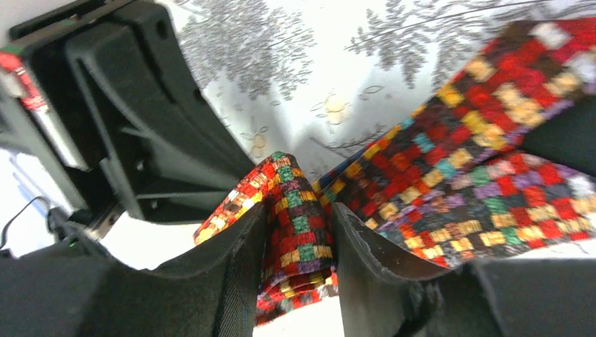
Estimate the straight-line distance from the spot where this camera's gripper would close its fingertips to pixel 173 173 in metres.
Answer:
0.066

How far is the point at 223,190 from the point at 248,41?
96mm

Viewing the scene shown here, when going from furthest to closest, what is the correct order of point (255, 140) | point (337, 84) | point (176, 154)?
point (255, 140), point (337, 84), point (176, 154)

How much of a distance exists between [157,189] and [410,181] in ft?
0.403

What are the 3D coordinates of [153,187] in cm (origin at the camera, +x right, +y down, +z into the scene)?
(-7.4, 0.8, 15.2)

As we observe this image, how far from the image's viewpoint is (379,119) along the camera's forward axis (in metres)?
0.152

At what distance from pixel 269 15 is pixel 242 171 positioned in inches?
3.68

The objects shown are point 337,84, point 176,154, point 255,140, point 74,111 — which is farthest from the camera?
point 255,140

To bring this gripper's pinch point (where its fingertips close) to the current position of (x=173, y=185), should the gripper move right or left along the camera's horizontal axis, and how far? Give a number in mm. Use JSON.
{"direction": "left", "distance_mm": 64}

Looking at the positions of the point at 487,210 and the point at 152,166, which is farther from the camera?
the point at 152,166

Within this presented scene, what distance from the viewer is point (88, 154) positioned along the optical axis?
0.396 feet

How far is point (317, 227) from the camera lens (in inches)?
5.00

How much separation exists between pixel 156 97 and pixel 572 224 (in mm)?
167

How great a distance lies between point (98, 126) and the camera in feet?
0.392

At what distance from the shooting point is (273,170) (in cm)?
14.3

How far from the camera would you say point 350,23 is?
0.149 meters

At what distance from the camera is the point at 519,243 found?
123mm

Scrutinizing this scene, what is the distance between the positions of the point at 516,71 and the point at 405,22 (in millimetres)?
52

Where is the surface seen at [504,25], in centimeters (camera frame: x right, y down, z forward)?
(7.8, -5.6, 11.6)

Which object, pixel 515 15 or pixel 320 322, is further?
pixel 320 322

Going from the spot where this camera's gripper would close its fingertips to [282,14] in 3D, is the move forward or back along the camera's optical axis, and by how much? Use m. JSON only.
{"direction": "forward", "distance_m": 0.020}

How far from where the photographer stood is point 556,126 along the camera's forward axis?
0.349 ft

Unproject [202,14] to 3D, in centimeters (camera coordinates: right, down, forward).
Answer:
(-6.7, -10.6, 20.3)

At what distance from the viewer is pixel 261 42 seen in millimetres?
181

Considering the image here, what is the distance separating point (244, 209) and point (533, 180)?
121 mm

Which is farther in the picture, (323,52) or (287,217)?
(323,52)

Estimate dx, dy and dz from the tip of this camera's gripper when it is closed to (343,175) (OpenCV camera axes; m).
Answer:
(0.023, -0.017, 0.009)
